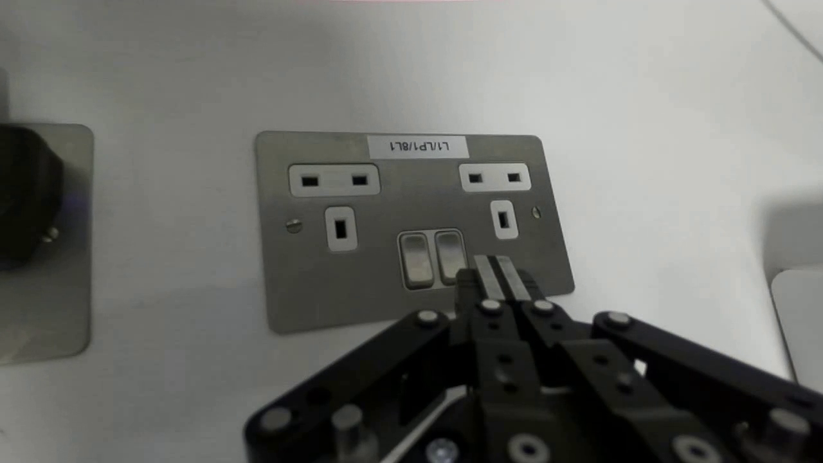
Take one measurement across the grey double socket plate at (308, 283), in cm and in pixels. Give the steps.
Physical size ≈ 14.5 cm
Edges: (260, 233), (558, 212)
Size in pixels = √((558 - 260)² + (233 - 212)²) = 299 px
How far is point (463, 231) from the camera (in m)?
0.206
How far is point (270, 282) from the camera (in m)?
0.174
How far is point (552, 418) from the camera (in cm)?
7.7
